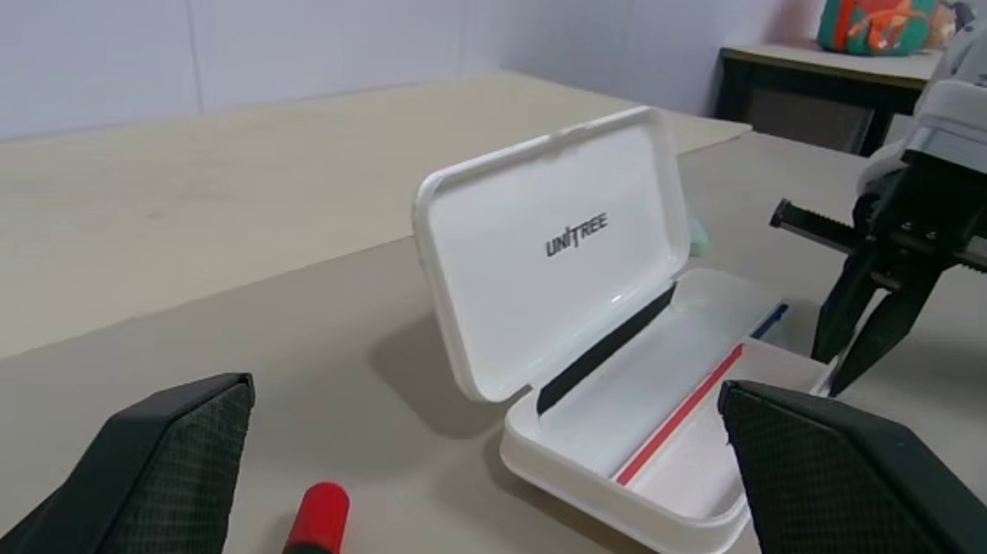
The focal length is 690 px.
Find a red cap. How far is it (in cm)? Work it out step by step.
Pixel: (321, 521)
Edges: (298, 514), (343, 530)
Size in pixels = sqrt((343 - 298)^2 + (530 - 514)^2) = 48 px
Physical size ≈ 1.6 cm
Distance = focal length * physical size / size in pixels = 690 * 1.6 / 48 = 23.0 cm
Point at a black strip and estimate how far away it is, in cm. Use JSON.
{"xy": [586, 364], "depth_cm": 30.3}
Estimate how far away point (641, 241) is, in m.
0.34
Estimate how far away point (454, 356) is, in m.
0.25
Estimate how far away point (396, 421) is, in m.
0.29
